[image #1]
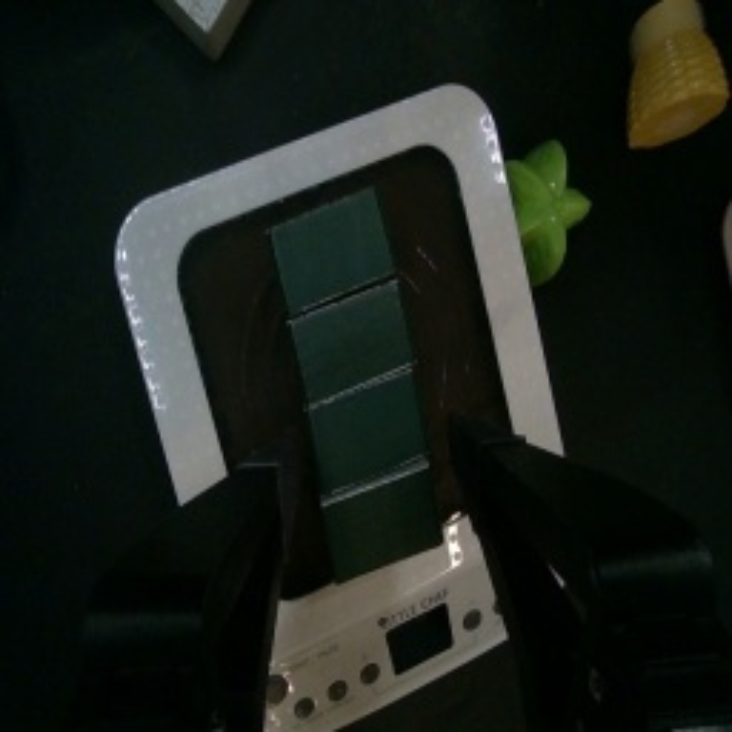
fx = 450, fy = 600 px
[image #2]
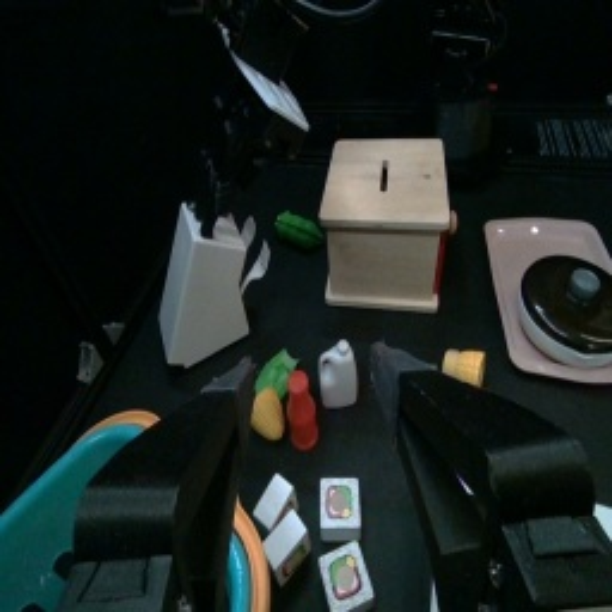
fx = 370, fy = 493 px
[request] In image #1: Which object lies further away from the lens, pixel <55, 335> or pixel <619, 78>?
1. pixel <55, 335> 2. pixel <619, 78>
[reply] 2
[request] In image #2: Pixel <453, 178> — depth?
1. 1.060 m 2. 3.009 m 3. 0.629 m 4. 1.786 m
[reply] 3
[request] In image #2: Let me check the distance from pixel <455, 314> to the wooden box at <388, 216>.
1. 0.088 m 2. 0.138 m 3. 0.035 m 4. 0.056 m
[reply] 2
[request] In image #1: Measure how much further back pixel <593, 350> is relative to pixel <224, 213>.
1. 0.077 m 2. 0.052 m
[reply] 2
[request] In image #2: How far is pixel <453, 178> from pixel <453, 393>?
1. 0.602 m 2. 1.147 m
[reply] 1
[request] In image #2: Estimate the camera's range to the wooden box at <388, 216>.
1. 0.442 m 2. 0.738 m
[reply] 1
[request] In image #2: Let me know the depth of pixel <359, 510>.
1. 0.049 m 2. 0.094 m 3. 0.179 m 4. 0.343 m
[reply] 4
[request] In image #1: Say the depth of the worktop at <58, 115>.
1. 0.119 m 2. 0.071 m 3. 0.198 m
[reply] 3
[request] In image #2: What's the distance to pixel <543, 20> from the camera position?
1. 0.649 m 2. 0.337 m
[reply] 1
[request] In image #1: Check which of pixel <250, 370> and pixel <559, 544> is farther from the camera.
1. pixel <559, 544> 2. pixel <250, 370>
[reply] 2
